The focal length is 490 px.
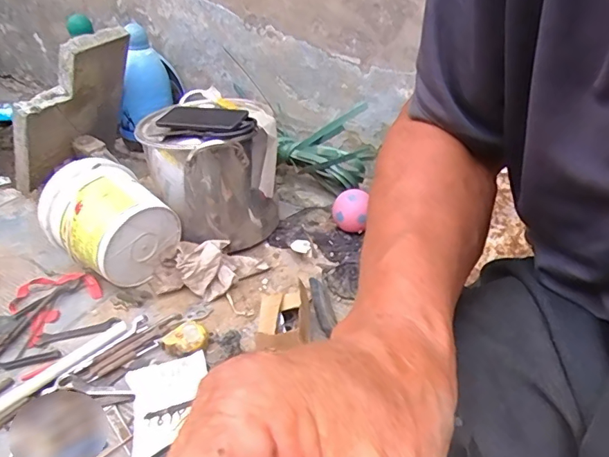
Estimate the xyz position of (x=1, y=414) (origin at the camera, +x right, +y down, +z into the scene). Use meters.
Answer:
(-0.434, 0.266, 0.695)

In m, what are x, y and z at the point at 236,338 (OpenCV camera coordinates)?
(-0.106, 0.171, 0.753)

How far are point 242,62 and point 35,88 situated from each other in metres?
0.897

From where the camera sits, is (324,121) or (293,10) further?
(324,121)

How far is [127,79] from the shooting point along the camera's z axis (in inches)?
48.00

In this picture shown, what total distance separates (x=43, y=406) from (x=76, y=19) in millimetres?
1015

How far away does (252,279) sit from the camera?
0.944m

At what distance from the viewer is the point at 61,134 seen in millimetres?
1130

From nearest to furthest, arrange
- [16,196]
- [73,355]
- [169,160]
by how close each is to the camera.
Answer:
[73,355] < [169,160] < [16,196]

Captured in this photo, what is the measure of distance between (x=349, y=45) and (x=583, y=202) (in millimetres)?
910

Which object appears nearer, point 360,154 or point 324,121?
point 360,154

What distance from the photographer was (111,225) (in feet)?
2.714

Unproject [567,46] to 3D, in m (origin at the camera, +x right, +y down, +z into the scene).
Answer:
(0.118, -0.081, 0.217)

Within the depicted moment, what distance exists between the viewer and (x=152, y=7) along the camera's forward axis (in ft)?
4.049

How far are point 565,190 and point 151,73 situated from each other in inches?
48.44

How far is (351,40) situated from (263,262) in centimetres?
51.5

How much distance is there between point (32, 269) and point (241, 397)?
1.000 m

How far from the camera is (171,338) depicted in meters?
0.785

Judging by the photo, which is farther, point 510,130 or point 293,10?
point 293,10

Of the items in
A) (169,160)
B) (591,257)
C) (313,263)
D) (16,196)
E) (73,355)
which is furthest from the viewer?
(16,196)

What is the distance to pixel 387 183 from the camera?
29.4 centimetres

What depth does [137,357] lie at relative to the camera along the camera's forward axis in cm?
79.1

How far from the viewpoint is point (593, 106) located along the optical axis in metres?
0.222
